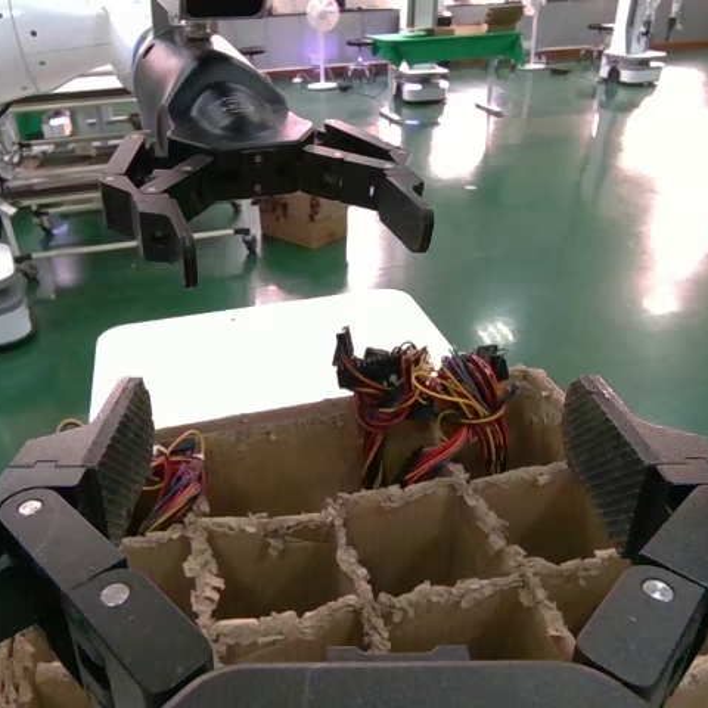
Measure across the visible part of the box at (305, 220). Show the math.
Real size ≈ 46.4 cm
Endpoints: (261, 220), (345, 220)
Size in pixels = 345 - 261 = 84 px
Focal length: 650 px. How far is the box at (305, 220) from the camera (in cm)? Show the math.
Distance from the camera = focal length · real size / size in pixels = 650 · 46.4 / 84 = 359.0 cm
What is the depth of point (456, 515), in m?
0.46
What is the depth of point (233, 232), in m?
3.33
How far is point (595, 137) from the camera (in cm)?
474.3
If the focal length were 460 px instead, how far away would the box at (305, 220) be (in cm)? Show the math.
Distance from the camera = focal length · real size / size in pixels = 460 · 46.4 / 84 = 254.1 cm
